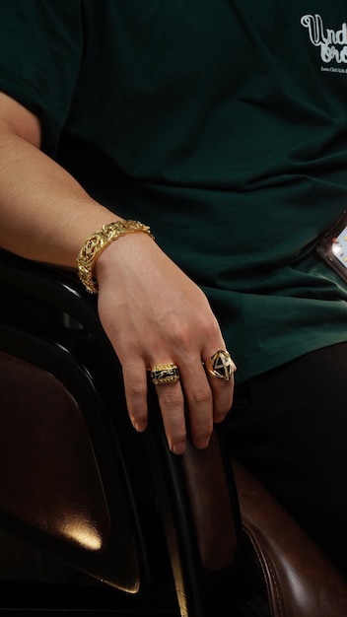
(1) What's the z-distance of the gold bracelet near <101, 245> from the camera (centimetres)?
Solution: 94.0 centimetres
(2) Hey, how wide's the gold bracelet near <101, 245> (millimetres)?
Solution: 16 millimetres
